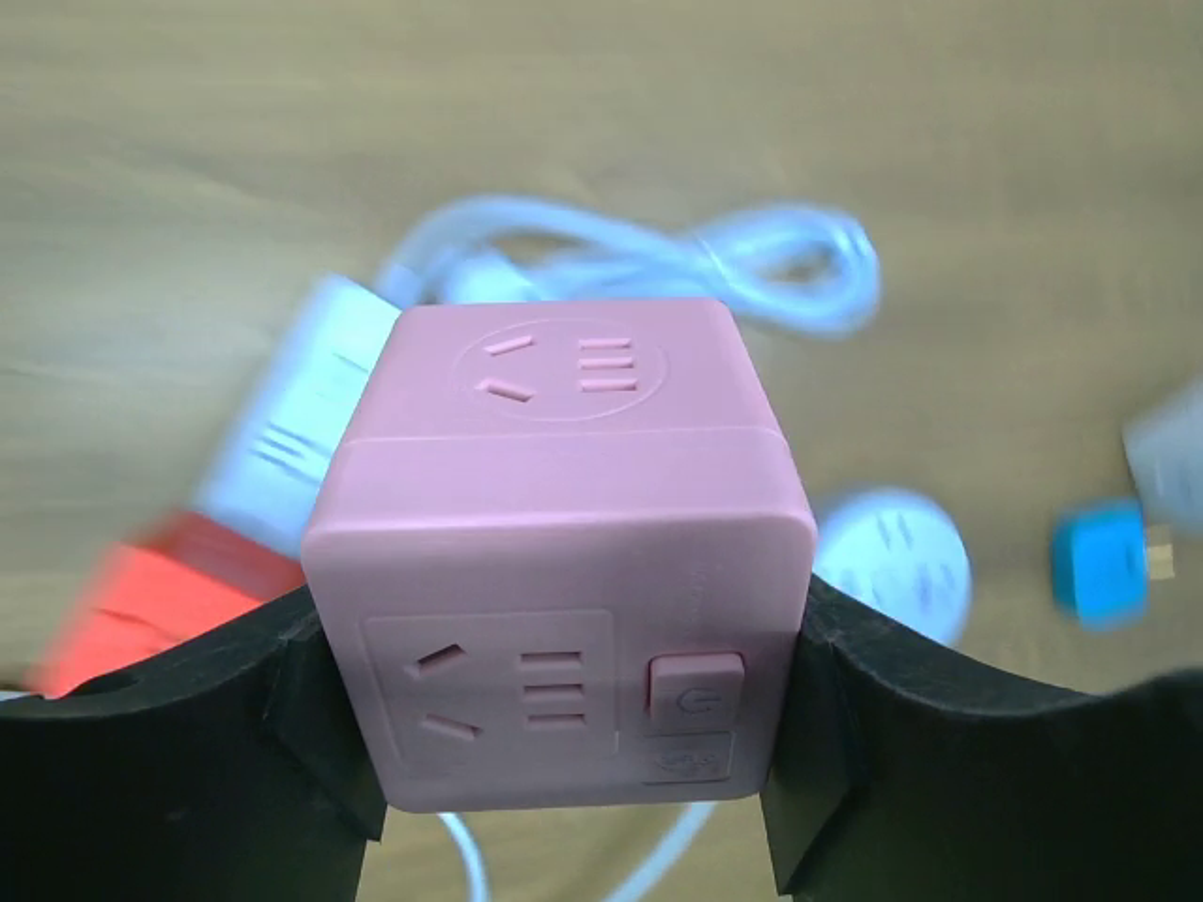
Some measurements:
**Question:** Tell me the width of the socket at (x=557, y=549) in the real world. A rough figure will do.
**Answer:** Approximately 6 cm.

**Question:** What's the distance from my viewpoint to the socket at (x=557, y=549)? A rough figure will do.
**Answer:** Approximately 8 cm.

